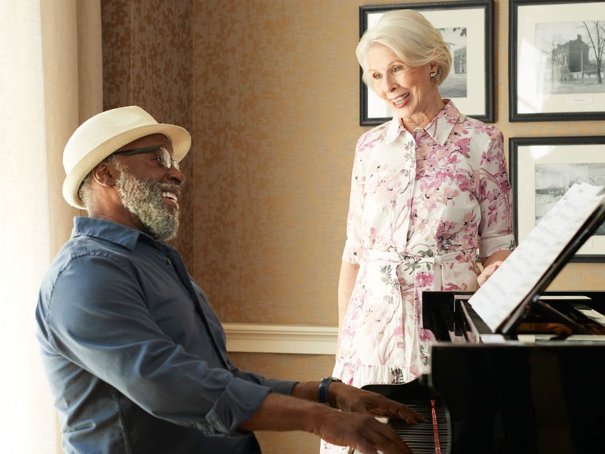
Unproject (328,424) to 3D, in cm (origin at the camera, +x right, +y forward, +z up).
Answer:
(5, 131, -34)

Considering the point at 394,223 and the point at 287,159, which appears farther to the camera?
the point at 287,159

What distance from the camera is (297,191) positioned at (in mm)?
3426

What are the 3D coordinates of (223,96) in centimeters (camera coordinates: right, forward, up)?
(-36, 348, 60)

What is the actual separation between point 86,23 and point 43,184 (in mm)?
693

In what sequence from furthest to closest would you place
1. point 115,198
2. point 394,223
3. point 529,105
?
point 529,105 > point 394,223 > point 115,198

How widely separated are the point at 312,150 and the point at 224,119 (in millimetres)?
432

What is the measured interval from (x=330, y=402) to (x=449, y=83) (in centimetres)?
195

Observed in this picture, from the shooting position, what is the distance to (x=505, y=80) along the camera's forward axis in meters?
3.23

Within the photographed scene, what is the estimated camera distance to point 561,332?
5.56ft

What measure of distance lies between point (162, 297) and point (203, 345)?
0.51 ft

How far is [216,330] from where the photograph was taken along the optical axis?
1821 millimetres

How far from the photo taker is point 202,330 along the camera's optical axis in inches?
68.4

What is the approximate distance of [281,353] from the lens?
348cm

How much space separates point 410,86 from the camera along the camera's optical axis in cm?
232

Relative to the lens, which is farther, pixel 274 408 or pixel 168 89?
pixel 168 89

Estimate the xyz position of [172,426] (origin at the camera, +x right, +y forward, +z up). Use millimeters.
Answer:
(-271, 1593, -416)

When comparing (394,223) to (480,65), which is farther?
(480,65)

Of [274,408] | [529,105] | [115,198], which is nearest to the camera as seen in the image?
[274,408]

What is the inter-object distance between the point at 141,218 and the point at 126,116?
24cm

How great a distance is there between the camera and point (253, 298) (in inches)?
138

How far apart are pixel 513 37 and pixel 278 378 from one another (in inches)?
72.5

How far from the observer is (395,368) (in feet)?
7.36
